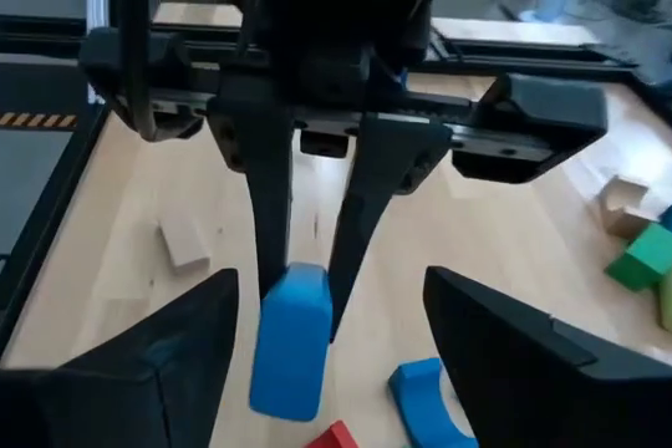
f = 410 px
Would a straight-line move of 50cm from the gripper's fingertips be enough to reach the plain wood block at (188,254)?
Yes.
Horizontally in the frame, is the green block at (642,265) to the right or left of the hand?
right
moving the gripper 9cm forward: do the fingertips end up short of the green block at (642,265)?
Yes.
